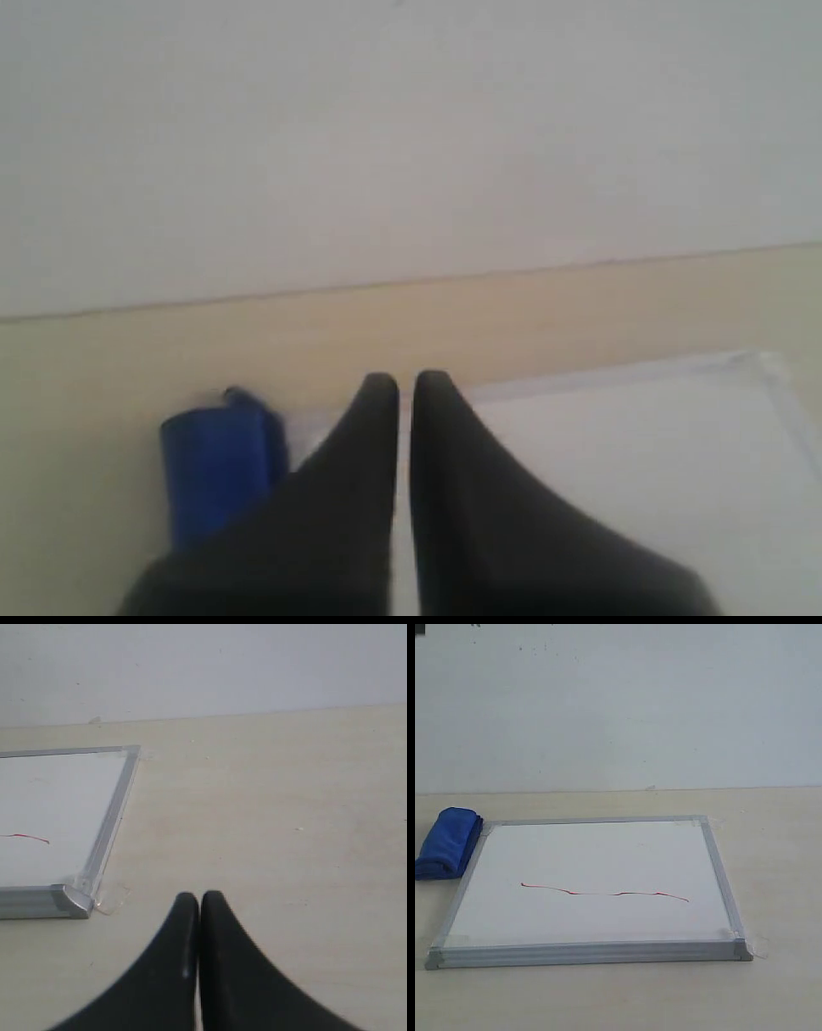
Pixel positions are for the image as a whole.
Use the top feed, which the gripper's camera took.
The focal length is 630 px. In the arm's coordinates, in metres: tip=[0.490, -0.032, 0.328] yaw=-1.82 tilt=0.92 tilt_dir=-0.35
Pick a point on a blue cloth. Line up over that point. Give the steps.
Blue cloth: pixel (216, 469)
Going straight down, the gripper lands at: (343, 606)
Offset right in the image ≈ -0.087 m
Offset up in the image ≈ 0.074 m
Image right, in the arm's axes = (cos(yaw), sin(yaw)) = (cos(-1.82), sin(-1.82)) = (-0.247, -0.969)
Image up, in the arm's axes = (-sin(yaw), cos(yaw)) = (0.969, -0.247)
Move = offset right × image right + offset up × image up = -0.087 × (-0.247, -0.969) + 0.074 × (0.969, -0.247) = (0.093, 0.066) m
New position = tip + move = (0.490, -0.032) + (0.093, 0.066) = (0.583, 0.034) m
Length of the move = √(0.093² + 0.066²) = 0.114 m
Lined up before moving (within 0.02 m)? 0.114 ≥ 0.02, so no
